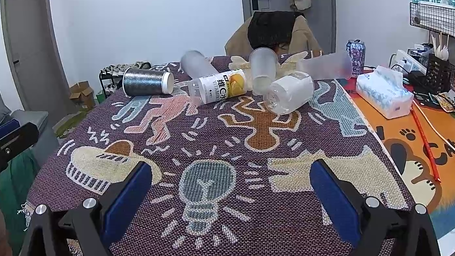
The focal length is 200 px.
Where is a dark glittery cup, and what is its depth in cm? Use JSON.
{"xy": [148, 81], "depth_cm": 51.2}
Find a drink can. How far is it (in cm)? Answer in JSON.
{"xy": [355, 56], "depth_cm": 49.9}
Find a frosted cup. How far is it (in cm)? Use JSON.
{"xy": [197, 68], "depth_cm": 56.5}
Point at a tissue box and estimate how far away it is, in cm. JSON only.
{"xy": [382, 94], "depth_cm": 33.7}
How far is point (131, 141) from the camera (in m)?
0.36
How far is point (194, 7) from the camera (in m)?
1.73
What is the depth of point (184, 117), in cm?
42.2
